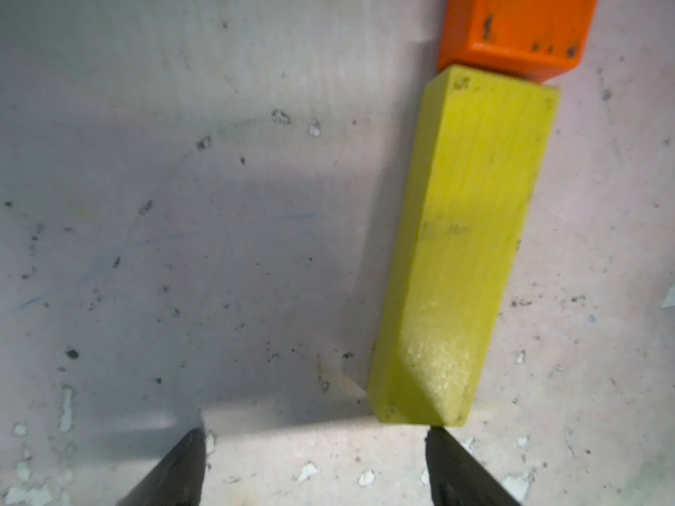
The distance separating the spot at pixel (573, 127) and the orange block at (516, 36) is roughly 4 centimetres.
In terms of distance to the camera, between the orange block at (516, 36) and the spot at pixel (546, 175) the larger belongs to the spot at pixel (546, 175).
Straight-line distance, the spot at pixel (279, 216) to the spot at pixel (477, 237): 5 centimetres.
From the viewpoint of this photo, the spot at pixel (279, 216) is 8 centimetres away.
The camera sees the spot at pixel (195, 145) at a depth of 7 centimetres.
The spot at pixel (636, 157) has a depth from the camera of 9 centimetres.
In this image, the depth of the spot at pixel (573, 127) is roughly 9 centimetres.
